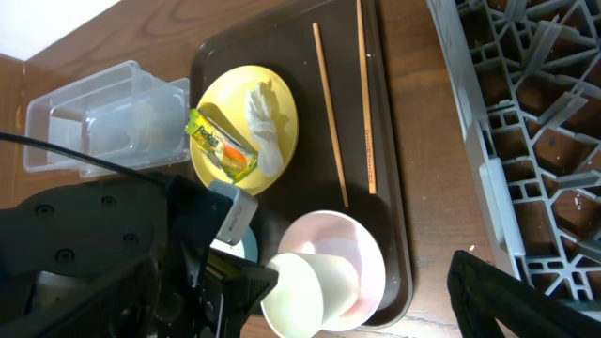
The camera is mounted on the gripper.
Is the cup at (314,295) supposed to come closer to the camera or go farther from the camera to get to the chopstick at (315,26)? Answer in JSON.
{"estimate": "farther"}

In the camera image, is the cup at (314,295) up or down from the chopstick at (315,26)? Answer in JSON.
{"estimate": "down"}

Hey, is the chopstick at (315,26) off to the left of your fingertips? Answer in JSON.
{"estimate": false}

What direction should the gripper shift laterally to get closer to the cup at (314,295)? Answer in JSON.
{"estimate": "right"}

